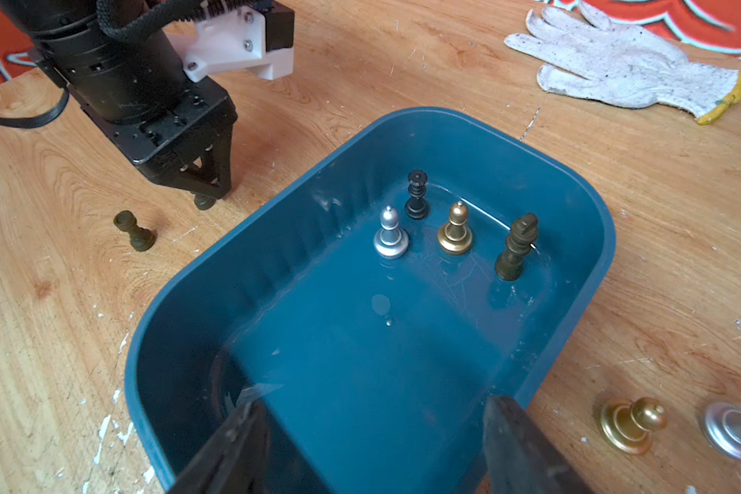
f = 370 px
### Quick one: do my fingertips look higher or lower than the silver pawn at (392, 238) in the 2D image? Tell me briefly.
In the 2D image, the fingertips appear lower than the silver pawn at (392, 238).

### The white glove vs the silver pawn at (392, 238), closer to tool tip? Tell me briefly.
the silver pawn

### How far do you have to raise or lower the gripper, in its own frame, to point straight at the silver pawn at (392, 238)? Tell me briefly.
It's 5.2 cm down.

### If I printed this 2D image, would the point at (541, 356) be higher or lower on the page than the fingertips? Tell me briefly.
The point at (541, 356) is higher in the 2D image.

